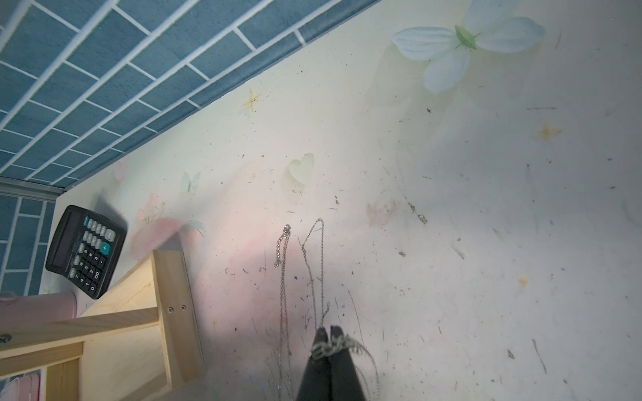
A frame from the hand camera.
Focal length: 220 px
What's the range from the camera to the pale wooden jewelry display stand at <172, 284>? 11.2 inches
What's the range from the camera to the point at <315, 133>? 10.2 inches
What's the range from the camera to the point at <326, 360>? 2.9 inches
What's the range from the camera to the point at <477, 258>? 6.7 inches
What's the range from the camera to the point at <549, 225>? 6.2 inches
